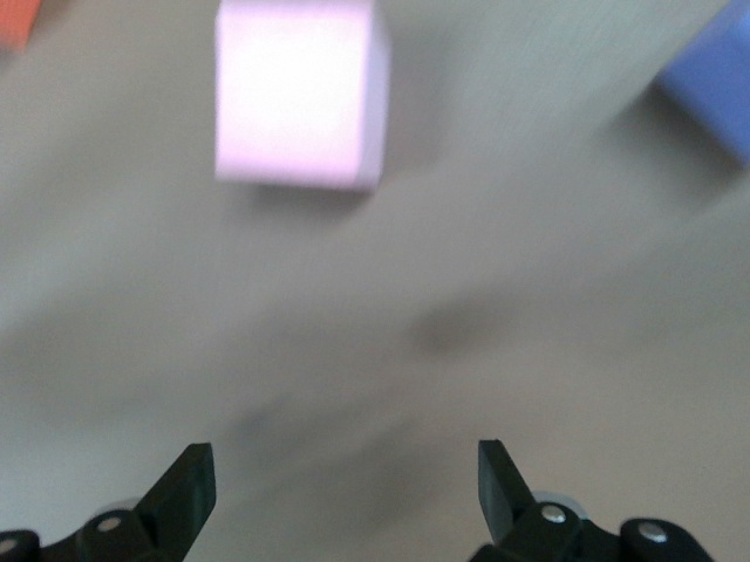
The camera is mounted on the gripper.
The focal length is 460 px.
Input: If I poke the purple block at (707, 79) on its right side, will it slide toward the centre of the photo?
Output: Yes
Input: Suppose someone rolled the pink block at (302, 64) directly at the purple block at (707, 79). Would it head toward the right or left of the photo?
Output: Right
